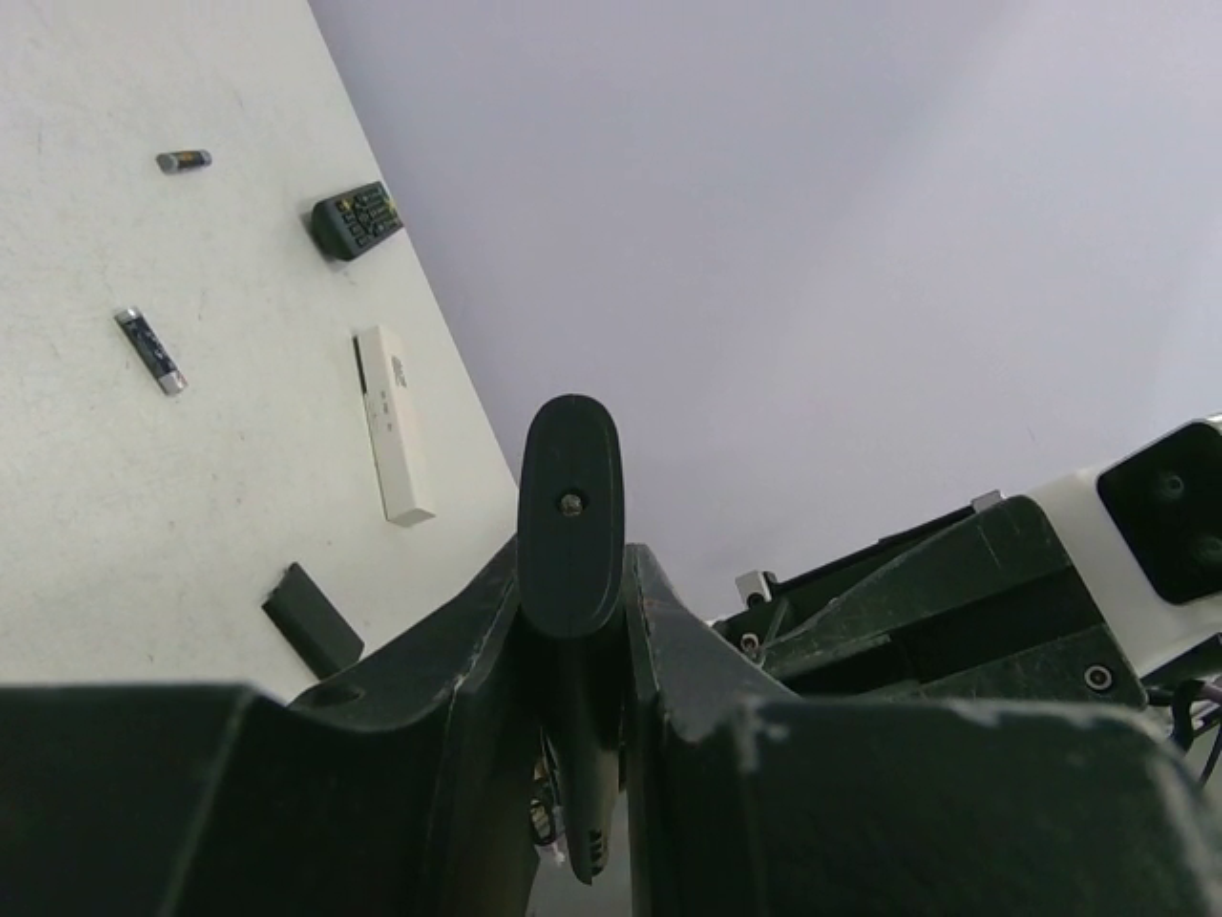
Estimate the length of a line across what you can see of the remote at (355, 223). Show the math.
Actual span ≈ 4.6 cm
Edge pixels: (340, 193), (368, 249)
Span in the image = √((368 - 340)² + (249 - 193)²) = 63 px
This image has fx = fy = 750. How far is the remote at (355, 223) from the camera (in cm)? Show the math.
Depth = focal length × actual span / span in the image = 750 × 4.6 / 63 = 54.8 cm
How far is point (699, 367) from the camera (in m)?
0.801
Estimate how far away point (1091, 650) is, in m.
0.189
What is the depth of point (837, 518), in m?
0.824
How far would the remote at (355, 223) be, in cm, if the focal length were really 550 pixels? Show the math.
Depth = focal length × actual span / span in the image = 550 × 4.6 / 63 = 40.2 cm
